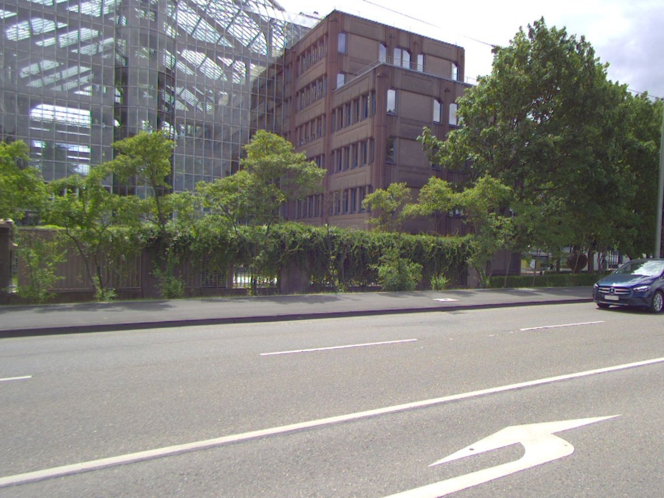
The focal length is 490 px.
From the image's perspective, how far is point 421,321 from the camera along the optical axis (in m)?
10.9

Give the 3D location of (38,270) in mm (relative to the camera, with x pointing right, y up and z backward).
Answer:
(-7200, -506, -12361)

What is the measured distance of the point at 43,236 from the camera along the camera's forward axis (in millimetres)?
15292

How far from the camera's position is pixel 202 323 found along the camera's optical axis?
10.2 meters

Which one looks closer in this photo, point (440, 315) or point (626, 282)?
point (440, 315)

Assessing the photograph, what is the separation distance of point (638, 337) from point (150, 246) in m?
13.4

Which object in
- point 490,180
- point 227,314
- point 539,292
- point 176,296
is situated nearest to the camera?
point 227,314

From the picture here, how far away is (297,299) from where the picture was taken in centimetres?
1339

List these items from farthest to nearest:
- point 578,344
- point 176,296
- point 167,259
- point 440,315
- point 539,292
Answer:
point 539,292 → point 167,259 → point 176,296 → point 440,315 → point 578,344

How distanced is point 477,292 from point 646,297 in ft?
16.3

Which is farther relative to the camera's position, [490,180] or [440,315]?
[490,180]

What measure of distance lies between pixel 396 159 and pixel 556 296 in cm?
1766

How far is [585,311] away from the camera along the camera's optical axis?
13302 millimetres

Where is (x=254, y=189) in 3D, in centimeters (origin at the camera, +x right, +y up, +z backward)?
(-242, 178, -1555)

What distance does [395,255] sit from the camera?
1782 centimetres

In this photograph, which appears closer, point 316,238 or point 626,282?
point 626,282

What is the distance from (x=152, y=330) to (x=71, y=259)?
306 inches

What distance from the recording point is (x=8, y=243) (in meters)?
15.6

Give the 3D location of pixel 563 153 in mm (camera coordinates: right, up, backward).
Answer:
(10622, 4208, -22160)

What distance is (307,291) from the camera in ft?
49.9

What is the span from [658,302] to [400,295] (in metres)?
7.66

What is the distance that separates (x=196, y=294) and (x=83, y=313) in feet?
12.2

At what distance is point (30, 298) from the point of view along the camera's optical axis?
12739 millimetres
